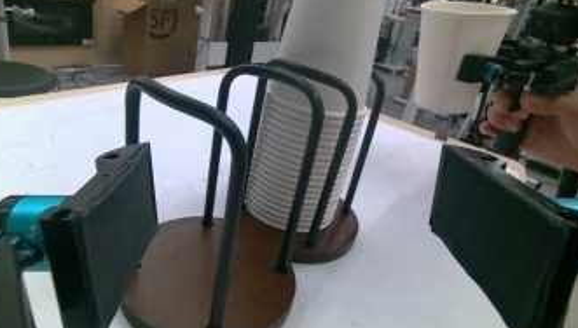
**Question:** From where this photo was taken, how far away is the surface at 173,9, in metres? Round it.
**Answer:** 2.63 metres

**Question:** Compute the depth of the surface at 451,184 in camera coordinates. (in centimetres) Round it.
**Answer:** 10 centimetres

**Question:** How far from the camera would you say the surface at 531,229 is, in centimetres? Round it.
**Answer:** 7 centimetres

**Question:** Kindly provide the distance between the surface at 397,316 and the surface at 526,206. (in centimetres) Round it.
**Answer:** 19 centimetres

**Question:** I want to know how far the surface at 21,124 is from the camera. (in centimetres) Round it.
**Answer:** 37 centimetres

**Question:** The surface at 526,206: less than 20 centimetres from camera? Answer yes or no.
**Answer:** Yes

